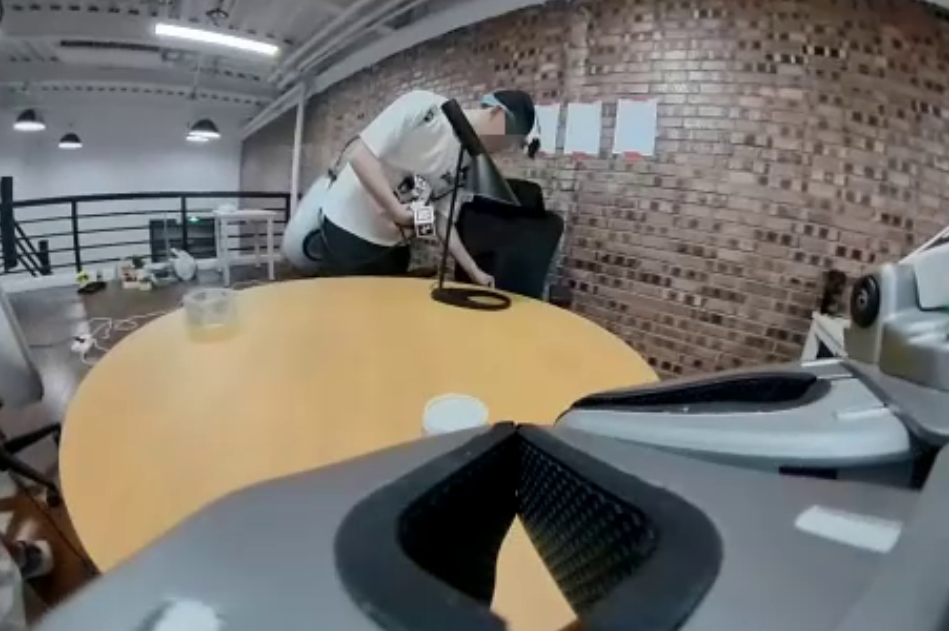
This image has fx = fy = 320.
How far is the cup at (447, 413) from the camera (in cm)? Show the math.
Real size ≈ 5.6 cm
Endpoints: (424, 417), (487, 408)
Apparent size = √((487 − 424)² + (417 − 408)²) = 64 px
Depth = focal length × real size / apparent size = 320 × 5.6 / 64 = 28.0 cm
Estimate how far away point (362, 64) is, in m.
3.048
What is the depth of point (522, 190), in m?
1.475
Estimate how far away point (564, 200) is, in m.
1.837
